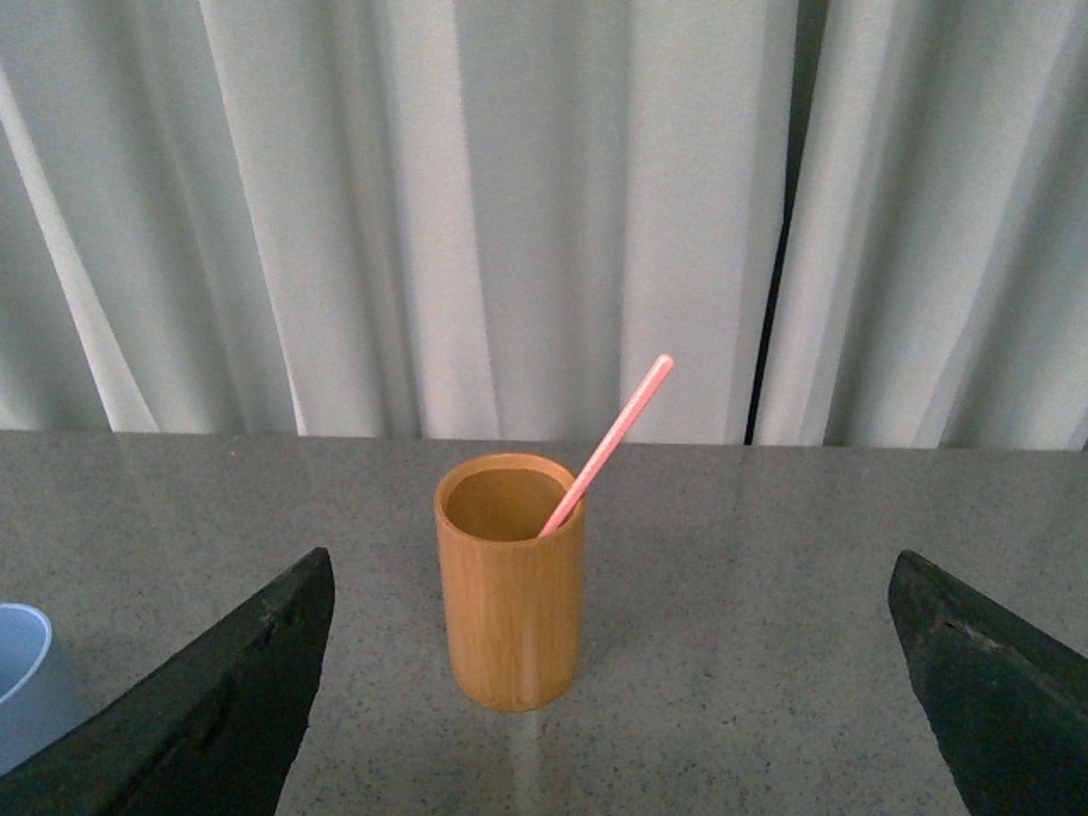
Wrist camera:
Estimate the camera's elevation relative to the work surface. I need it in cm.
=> approx. 34.1 centimeters
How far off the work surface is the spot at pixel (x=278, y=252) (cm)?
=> approx. 18.9 centimeters
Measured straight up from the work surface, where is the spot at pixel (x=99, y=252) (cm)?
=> approx. 18.9 centimeters
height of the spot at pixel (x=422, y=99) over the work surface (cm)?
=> approx. 30.5 centimeters
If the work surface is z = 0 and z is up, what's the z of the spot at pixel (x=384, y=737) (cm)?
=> approx. 0.0 centimeters
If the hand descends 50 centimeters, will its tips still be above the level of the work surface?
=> no
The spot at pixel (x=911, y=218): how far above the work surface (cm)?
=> approx. 21.1 centimeters
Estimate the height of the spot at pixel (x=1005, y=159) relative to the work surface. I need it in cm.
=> approx. 26.4 centimeters
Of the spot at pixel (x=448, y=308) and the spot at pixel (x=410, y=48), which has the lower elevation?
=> the spot at pixel (x=448, y=308)
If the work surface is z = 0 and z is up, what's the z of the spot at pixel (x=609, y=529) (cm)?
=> approx. 0.0 centimeters
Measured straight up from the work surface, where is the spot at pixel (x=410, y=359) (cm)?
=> approx. 7.1 centimeters
